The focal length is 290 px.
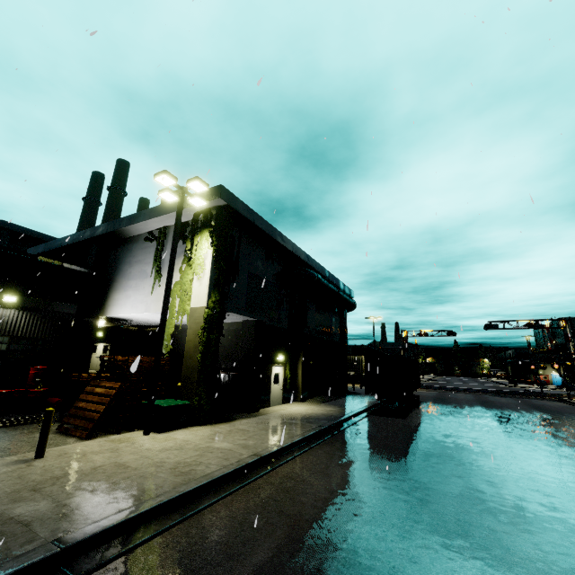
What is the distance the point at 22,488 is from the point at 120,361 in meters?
5.85

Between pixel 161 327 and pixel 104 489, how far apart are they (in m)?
5.80

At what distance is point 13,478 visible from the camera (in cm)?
622

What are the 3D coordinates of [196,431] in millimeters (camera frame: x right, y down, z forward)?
(-3447, 5451, 10867)

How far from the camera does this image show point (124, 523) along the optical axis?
15.6 ft

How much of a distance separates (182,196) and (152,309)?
6439 millimetres

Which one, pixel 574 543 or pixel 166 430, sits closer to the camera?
pixel 574 543

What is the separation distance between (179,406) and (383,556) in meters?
8.77

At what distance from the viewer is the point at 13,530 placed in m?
4.40

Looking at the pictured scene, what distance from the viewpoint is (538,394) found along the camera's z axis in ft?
115

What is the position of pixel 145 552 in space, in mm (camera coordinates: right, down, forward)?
(-2198, 4084, 4438)

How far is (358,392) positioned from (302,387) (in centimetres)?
1198

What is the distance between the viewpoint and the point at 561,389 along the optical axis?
53.8 metres

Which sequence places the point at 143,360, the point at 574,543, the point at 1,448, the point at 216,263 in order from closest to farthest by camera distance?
the point at 574,543
the point at 1,448
the point at 143,360
the point at 216,263

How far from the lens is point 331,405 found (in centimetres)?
1923

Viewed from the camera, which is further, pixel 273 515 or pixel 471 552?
pixel 273 515

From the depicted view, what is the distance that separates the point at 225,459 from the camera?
313 inches

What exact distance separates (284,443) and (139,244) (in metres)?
14.0

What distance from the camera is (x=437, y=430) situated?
14.0 m

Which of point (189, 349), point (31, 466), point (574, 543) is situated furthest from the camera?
point (189, 349)

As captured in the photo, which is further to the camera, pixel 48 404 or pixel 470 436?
pixel 48 404

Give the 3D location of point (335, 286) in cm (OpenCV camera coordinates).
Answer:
(460, -13, 2750)

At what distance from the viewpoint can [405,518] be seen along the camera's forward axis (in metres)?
5.72
